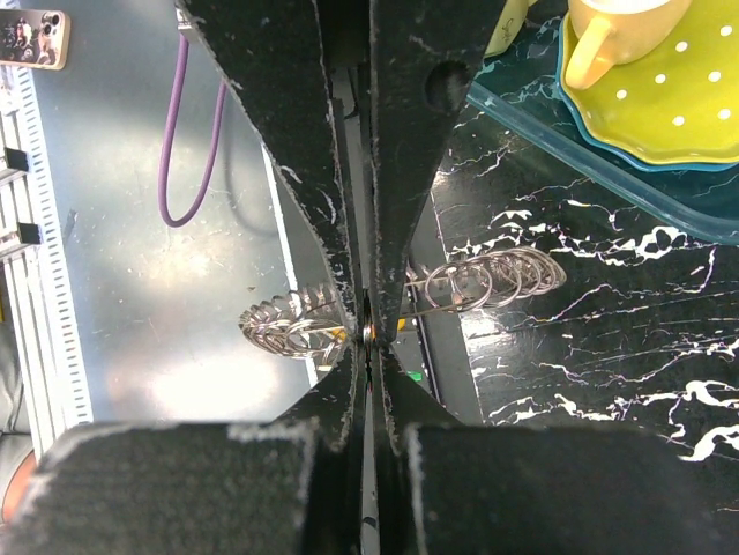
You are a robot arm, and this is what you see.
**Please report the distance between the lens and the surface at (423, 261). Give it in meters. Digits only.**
0.448

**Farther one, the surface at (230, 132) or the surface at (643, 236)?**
surface at (230, 132)

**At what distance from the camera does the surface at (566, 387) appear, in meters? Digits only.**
0.402

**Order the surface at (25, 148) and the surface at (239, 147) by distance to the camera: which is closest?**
surface at (239, 147)

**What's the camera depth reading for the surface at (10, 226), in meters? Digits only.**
0.615

